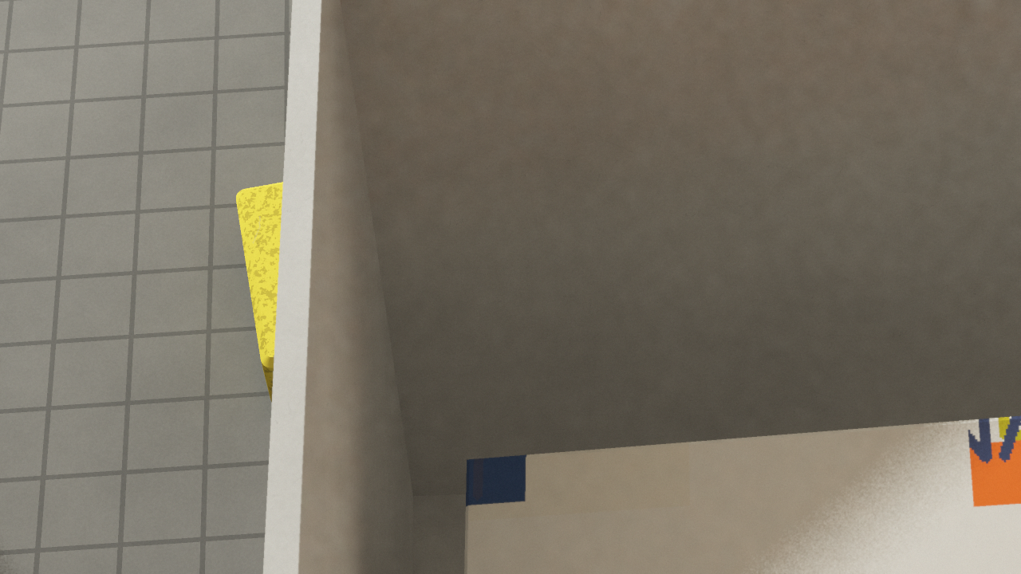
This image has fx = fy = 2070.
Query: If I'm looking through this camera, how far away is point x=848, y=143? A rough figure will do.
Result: Its depth is about 419 mm.
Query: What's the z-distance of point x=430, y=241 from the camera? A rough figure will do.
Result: That's 444 mm.
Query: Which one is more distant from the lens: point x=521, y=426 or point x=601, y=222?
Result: My answer is point x=521, y=426.
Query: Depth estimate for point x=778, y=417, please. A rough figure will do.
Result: It's about 509 mm away.
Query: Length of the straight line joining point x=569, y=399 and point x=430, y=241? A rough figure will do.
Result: It's about 74 mm.
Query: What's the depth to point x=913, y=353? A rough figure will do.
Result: Around 486 mm.
